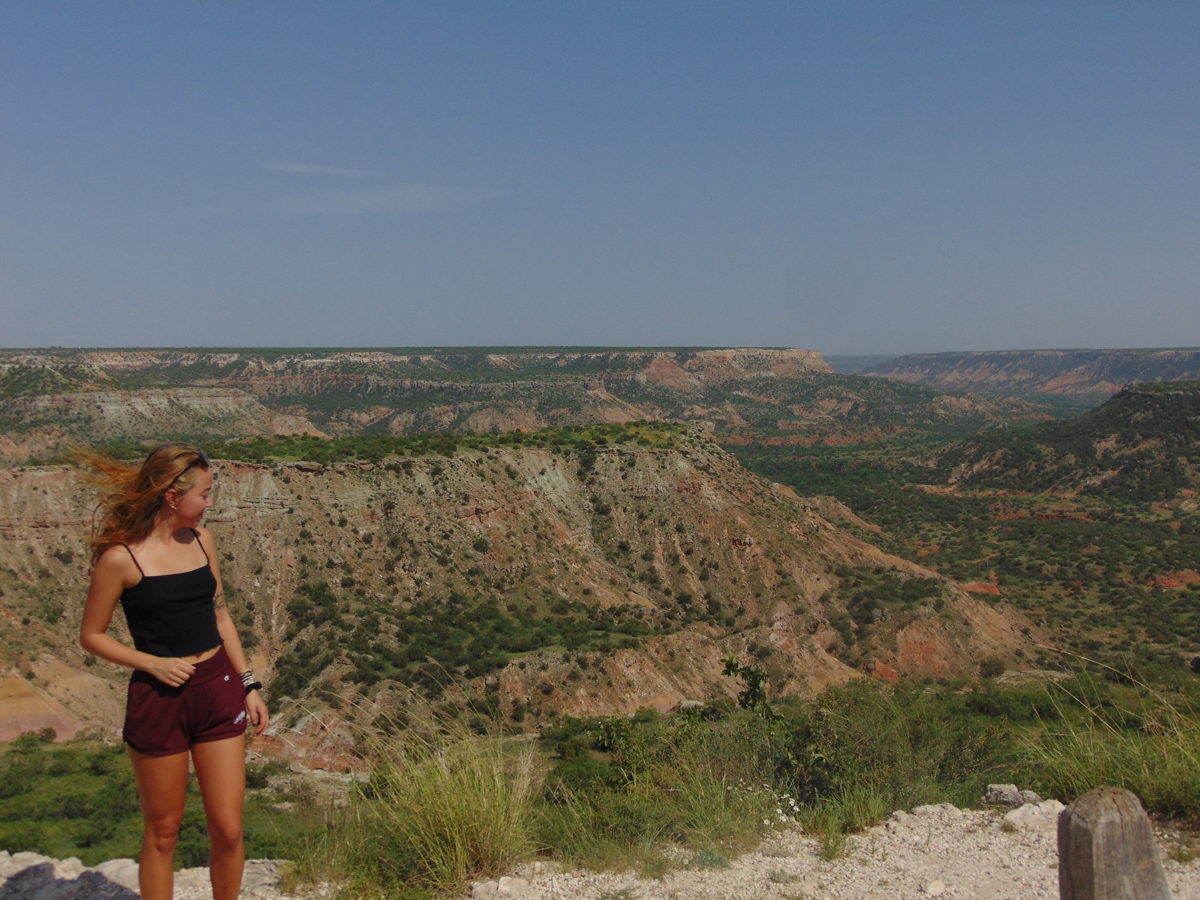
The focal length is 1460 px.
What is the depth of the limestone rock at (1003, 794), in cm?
610.0
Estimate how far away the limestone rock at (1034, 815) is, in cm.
580.0
